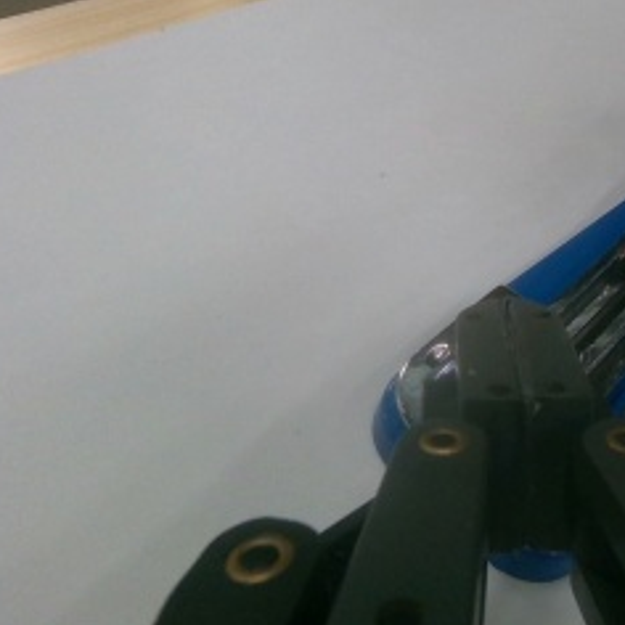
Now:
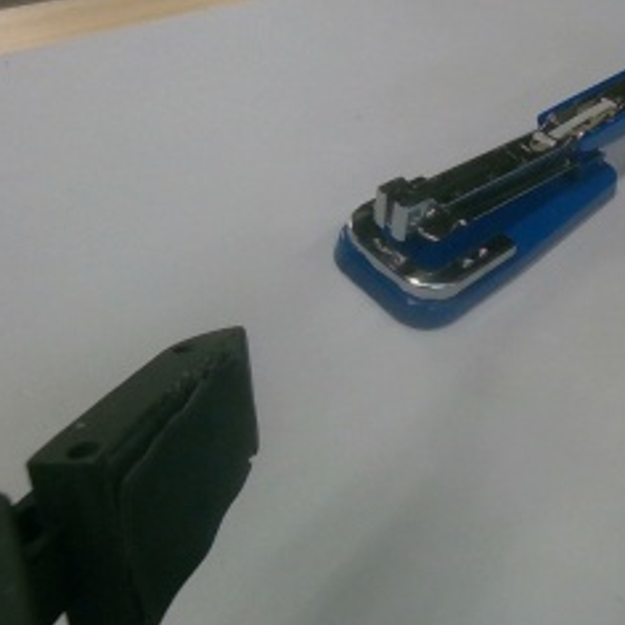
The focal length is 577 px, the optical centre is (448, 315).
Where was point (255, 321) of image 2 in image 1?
hidden
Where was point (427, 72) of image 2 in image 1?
[472, 99]
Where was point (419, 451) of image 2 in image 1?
out of view
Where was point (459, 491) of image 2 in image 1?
out of view
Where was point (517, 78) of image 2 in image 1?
[593, 97]
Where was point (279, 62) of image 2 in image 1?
[267, 98]
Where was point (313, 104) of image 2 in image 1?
[320, 161]
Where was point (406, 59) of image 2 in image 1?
[440, 81]
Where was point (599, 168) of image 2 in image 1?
out of view
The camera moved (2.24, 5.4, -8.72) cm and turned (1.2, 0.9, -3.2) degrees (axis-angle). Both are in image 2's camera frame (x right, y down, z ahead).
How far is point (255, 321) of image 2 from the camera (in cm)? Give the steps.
In image 1: hidden, so can't triangulate
Estimated depth ≈ 19.8 cm
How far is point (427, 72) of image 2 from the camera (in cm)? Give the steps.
In image 1: (472, 99)
Lens distortion: small
Without the rotation = (472, 99) rotated by (-1.2, -0.9, 3.2) degrees = (474, 114)
Disparity in x = 474 - 427 = 47 px
Pixels from centre = 474 - 448 = 26 px
Depth = (focal length · move right - pixels from centre · move ahead) / disparity = (577 · 2.24 - 26 · (-8.72)) / 47 = (1292.48 - (-226.72)) / 47 = 1519.2 / 47 = 32.3 cm
